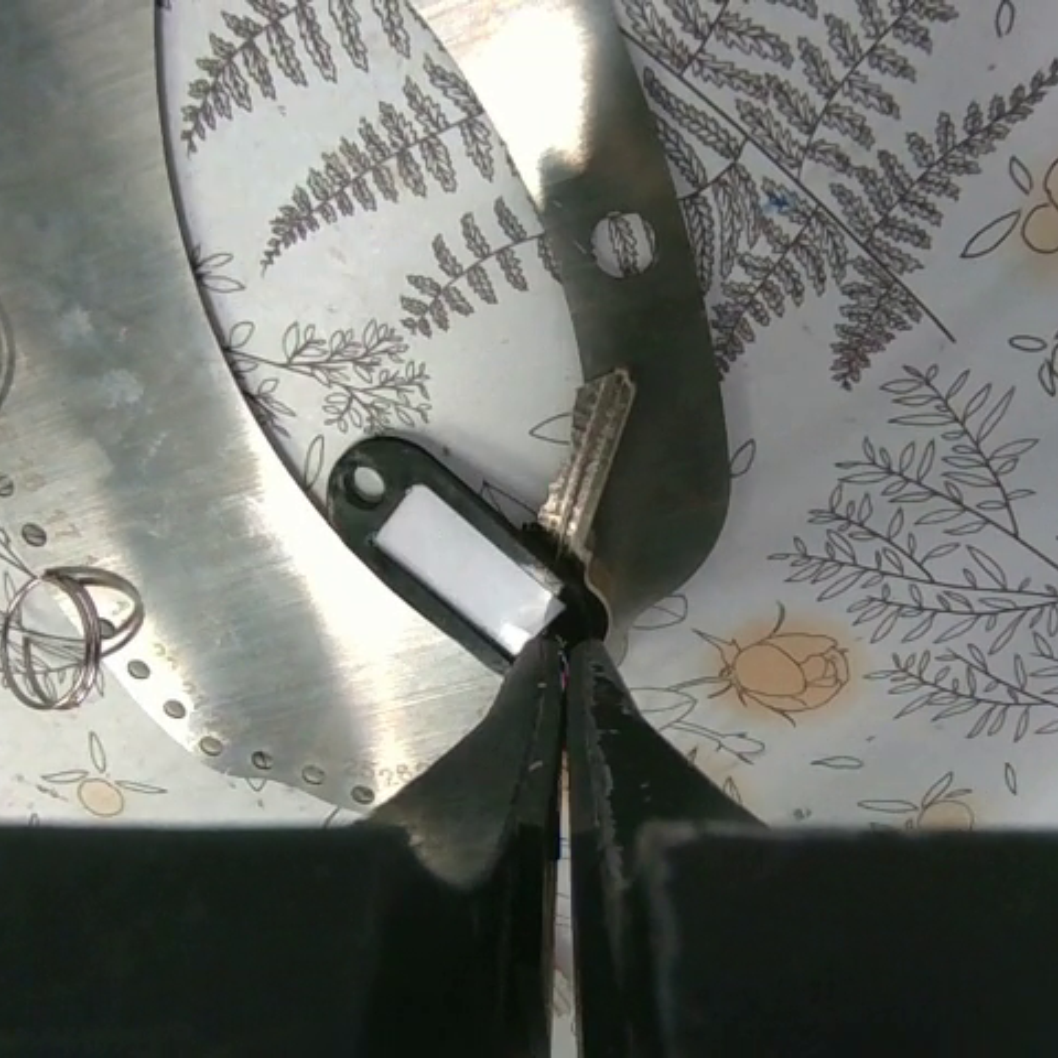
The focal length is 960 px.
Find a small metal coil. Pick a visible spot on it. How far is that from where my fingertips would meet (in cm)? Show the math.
Where the fingertips would meet: pixel (566, 657), depth ~ 14.9 cm
Small metal coil: pixel (104, 638), depth ~ 16.8 cm
Forward = object depth - fingertip depth = 16.8 - 14.9 = 1.9 cm
Right of the fingertips ~ -8.2 cm
Down from the fingertips ~ -0.1 cm
Distance = sqrt(forward**2 + right**2 + down**2) = sqrt(1.9**2 + (-8.2)**2 + (-0.1)**2) = 8.4 cm
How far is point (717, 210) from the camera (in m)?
0.13
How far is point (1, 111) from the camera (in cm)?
13.1
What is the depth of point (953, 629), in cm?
15.6
